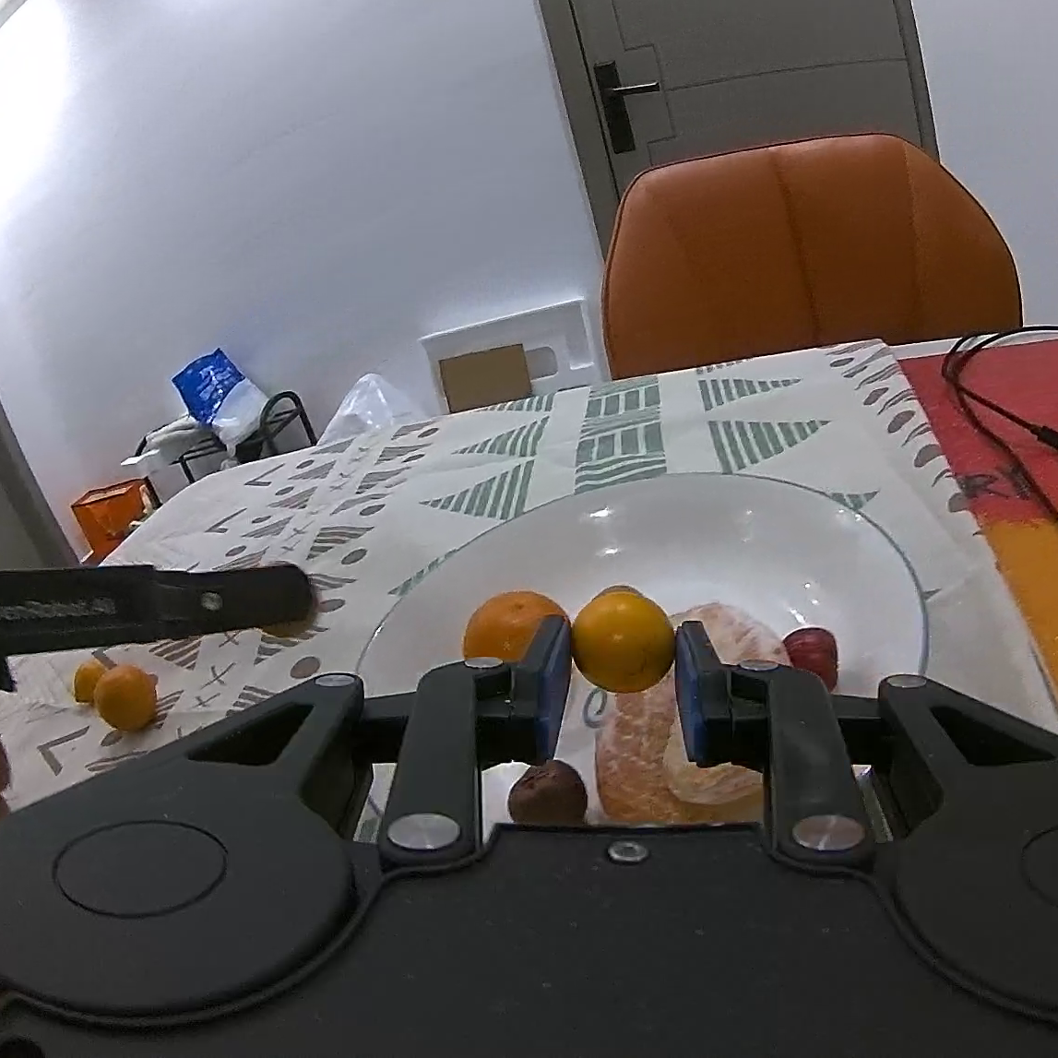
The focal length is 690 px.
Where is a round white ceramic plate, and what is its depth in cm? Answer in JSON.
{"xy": [774, 549], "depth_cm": 27.5}
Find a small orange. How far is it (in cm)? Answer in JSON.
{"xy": [128, 690], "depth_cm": 27.9}
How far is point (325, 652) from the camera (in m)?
0.31
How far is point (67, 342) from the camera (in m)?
1.86
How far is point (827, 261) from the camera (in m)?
0.74
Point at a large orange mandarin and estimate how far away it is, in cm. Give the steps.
Location: (620, 632)
Opposite edges: (623, 589), (623, 692)
Size in the image = 692 - 589 = 103 px
Actual size ≈ 2.0 cm
Distance = focal length × actual size / size in the image = 690 × 2.0 / 103 = 13.4 cm
